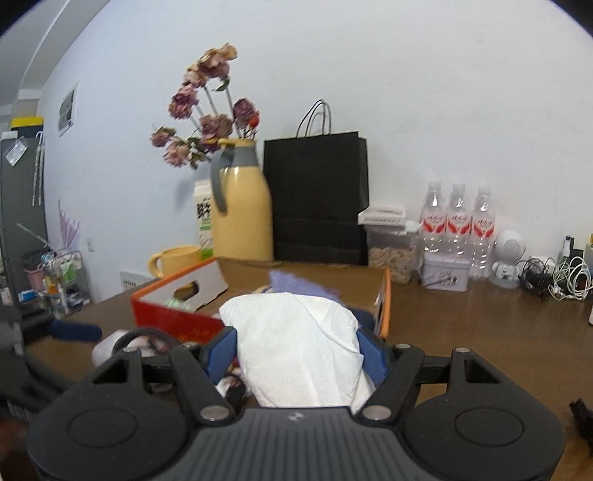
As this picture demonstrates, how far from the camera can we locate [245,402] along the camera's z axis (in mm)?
238

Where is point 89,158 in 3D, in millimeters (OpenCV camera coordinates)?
(-1212, -638, 1180)

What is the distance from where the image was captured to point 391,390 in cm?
6.6

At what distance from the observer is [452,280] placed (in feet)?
1.65

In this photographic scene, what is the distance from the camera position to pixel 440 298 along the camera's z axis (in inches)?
18.80

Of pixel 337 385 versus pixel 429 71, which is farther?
pixel 429 71

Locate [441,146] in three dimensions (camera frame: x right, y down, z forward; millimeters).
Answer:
(351, -293, 553)

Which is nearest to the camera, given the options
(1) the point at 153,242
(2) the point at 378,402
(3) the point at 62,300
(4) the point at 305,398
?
(2) the point at 378,402

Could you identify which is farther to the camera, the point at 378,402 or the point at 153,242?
the point at 153,242

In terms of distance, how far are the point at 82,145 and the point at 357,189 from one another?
1688mm

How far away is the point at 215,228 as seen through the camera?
0.57m

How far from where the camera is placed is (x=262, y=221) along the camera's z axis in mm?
572

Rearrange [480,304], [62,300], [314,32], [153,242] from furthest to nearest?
[62,300], [153,242], [314,32], [480,304]

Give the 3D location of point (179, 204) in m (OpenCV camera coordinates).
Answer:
(-0.437, -0.234, 0.946)

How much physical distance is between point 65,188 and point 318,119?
190.5 cm

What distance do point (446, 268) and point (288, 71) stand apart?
0.67m

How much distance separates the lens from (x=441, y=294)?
496 mm

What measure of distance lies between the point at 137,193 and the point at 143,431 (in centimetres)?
125.4

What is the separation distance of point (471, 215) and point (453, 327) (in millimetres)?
315

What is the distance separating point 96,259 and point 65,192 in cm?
68.0

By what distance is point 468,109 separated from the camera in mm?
492

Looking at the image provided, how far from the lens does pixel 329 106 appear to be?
0.64 metres

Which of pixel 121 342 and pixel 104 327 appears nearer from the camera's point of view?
pixel 121 342
